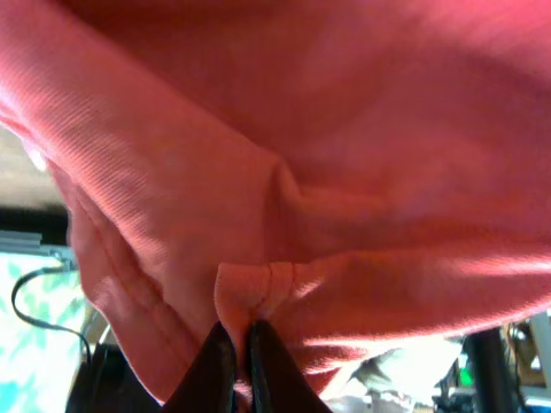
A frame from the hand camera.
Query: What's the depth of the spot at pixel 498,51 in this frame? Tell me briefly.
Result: Around 134mm.
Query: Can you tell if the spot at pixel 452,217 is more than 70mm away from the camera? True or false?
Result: true
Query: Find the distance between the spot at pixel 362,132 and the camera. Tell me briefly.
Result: Depth: 150mm.
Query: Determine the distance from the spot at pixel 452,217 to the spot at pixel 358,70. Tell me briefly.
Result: About 68mm, straight-line.
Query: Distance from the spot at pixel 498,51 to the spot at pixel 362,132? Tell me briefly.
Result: Close to 52mm.
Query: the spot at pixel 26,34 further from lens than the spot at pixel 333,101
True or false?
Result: false
